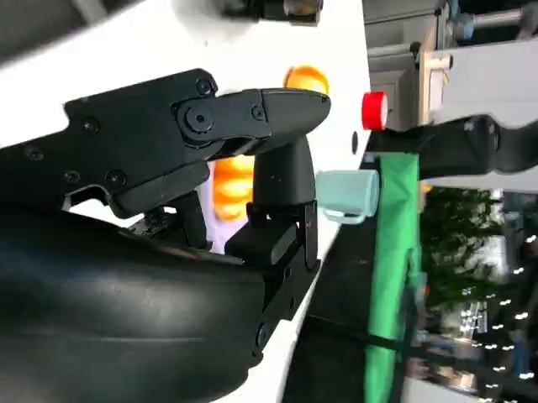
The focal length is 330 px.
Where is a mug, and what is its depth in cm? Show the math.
Pixel: (349, 193)
Edges: (347, 170), (347, 223)
Apparent span = 223 − 170 = 53 px
True span ≈ 8.9 cm
Distance from the camera = focal length × true span / apparent span = 330 × 8.9 / 53 = 55.4 cm
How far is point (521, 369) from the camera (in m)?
4.103
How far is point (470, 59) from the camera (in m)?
1.731
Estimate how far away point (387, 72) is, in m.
1.780
